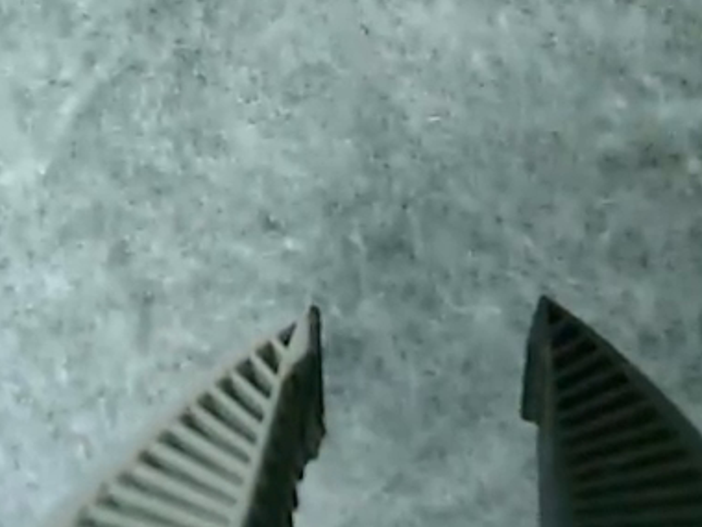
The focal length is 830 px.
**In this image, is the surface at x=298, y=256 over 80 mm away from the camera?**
Yes.

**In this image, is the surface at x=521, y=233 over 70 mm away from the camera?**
Yes.

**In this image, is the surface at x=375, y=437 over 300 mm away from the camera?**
No.

